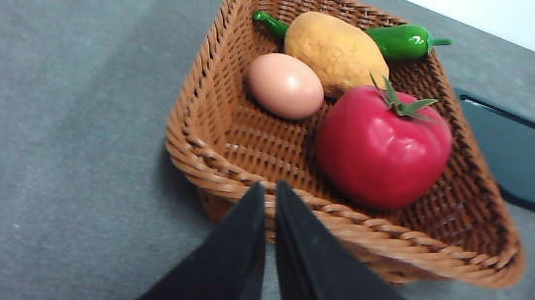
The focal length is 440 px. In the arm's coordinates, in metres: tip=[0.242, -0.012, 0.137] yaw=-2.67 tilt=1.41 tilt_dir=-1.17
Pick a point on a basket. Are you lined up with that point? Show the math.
Basket: at (455, 233)
Where the gripper would land, going straight down: below the image
Offset right in the image ≈ 0.143 m
Offset up in the image ≈ 0.092 m
Image right, in the arm's axes = (cos(yaw), sin(yaw)) = (cos(-2.67), sin(-2.67)) = (-0.891, -0.454)
Image up, in the arm's axes = (-sin(yaw), cos(yaw)) = (0.454, -0.891)
Move = offset right · image right + offset up · image up = 0.143 · (-0.891, -0.454) + 0.092 · (0.454, -0.891) = (-0.086, -0.147) m
Target = tip + move = (0.242, -0.012) + (-0.086, -0.147) = (0.156, -0.159) m
Distance to move = √((-0.086)² + (-0.147)²) = 0.170 m
Lined up (within 0.02 m)? 0.170 ≥ 0.02, so no
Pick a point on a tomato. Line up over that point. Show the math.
Tomato: at (384, 156)
Where the gripper would land, going straight down: below the image
Offset right in the image ≈ 0.085 m
Offset up in the image ≈ 0.106 m
Image right, in the arm's axes = (cos(yaw), sin(yaw)) = (cos(-2.67), sin(-2.67)) = (-0.891, -0.454)
Image up, in the arm's axes = (-sin(yaw), cos(yaw)) = (0.454, -0.891)
Move = offset right · image right + offset up · image up = 0.085 · (-0.891, -0.454) + 0.106 · (0.454, -0.891) = (-0.028, -0.133) m
Target = tip + move = (0.242, -0.012) + (-0.028, -0.133) = (0.214, -0.145) m
Distance to move = √((-0.028)² + (-0.133)²) = 0.136 m
Lined up to begin with (within 0.02 m)? 0.136 ≥ 0.02, so no
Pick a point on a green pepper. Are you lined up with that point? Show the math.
Green pepper: at (399, 42)
Where the gripper would land, going straight down: below the image
Offset right in the image ≈ 0.135 m
Offset up in the image ≈ 0.272 m
Image right, in the arm's axes = (cos(yaw), sin(yaw)) = (cos(-2.67), sin(-2.67)) = (-0.891, -0.454)
Image up, in the arm's axes = (-sin(yaw), cos(yaw)) = (0.454, -0.891)
Move = offset right · image right + offset up · image up = 0.135 · (-0.891, -0.454) + 0.272 · (0.454, -0.891) = (0.003, -0.304) m
Target = tip + move = (0.242, -0.012) + (0.003, -0.304) = (0.245, -0.316) m
Distance to move = √(0.003² + (-0.304)²) = 0.304 m
Lined up (within 0.02 m)? 0.304 ≥ 0.02, so no
